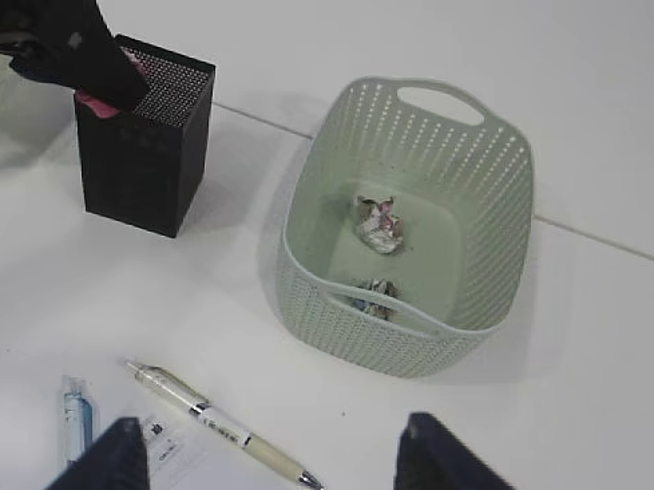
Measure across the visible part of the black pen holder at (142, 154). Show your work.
Actual size ~ 12.7 cm
Edge pixels: (114, 218), (166, 49)
Size in pixels = sqrt((166 - 114)**2 + (218 - 49)**2) = 177 px
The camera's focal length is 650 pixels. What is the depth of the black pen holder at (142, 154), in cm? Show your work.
Distance = focal length * actual size / size in pixels = 650 * 12.7 / 177 = 46.6 cm
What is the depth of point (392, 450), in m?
0.428
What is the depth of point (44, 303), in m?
0.449
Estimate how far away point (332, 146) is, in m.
0.511
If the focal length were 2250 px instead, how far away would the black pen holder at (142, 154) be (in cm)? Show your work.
Distance = focal length * actual size / size in pixels = 2250 * 12.7 / 177 = 161.4 cm
